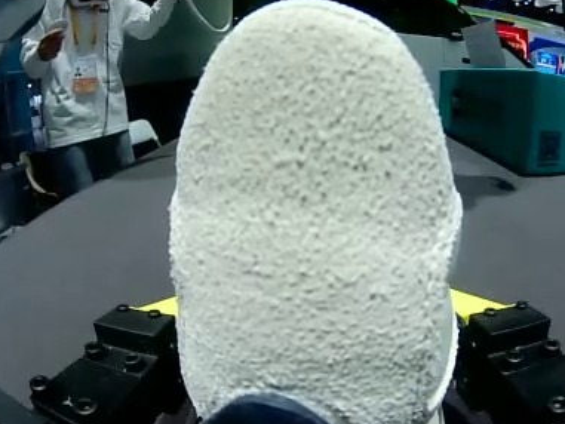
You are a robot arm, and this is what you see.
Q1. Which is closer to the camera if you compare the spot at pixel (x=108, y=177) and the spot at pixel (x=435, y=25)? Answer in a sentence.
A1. That's the spot at pixel (x=108, y=177).

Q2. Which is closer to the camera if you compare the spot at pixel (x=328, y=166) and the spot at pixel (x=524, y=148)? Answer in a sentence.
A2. That's the spot at pixel (x=328, y=166).

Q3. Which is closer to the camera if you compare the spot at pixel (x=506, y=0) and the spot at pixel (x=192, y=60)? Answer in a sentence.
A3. That's the spot at pixel (x=192, y=60).

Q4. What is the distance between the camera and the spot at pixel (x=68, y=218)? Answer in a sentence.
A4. It's 301 mm away.

